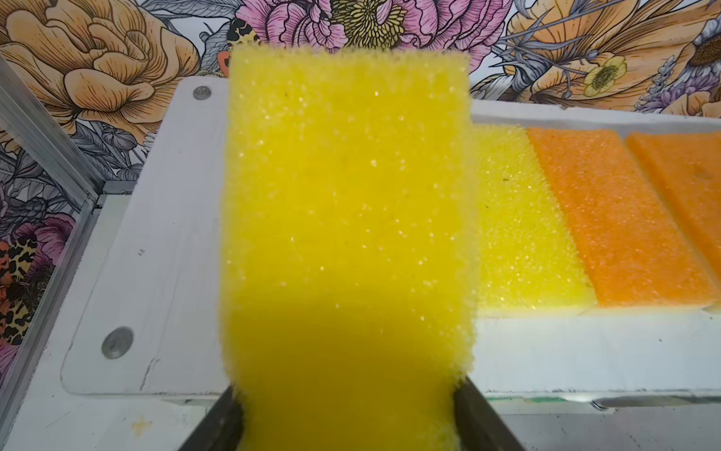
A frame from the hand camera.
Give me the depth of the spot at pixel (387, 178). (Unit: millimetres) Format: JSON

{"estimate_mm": 80}

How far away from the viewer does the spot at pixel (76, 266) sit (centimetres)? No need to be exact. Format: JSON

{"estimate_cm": 51}

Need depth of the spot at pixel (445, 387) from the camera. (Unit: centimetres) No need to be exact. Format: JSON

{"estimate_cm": 8}

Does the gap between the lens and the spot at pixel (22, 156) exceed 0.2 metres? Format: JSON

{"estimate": true}

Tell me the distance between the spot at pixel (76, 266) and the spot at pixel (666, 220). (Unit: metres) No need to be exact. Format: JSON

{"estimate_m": 0.72}

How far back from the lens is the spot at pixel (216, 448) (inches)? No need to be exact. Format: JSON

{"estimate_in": 3}

